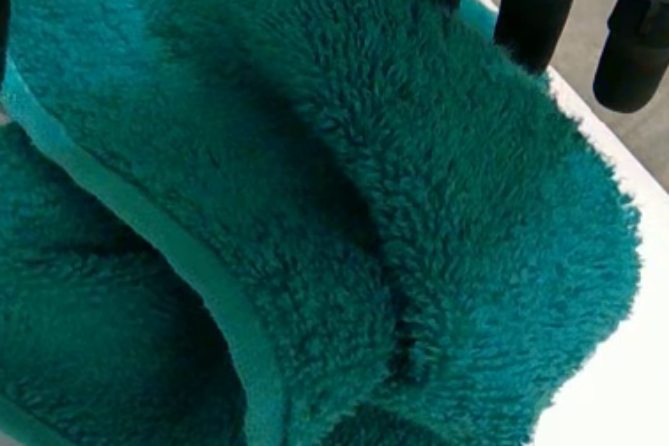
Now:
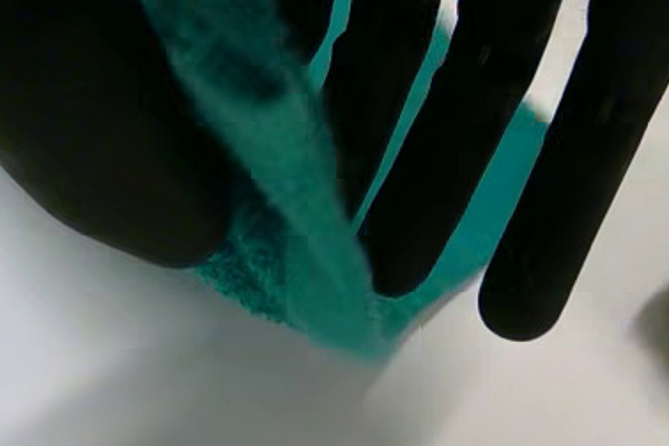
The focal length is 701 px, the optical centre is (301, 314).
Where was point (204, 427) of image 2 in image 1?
out of view
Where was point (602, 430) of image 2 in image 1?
out of view
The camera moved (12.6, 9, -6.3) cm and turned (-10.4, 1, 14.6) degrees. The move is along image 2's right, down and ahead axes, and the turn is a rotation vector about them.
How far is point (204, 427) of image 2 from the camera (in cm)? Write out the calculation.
Match in image 1: out of view, so can't triangulate
Depth by eye ≈ 22.8 cm
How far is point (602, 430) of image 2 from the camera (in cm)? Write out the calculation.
Match in image 1: out of view, so can't triangulate
Depth by eye ≈ 28.2 cm
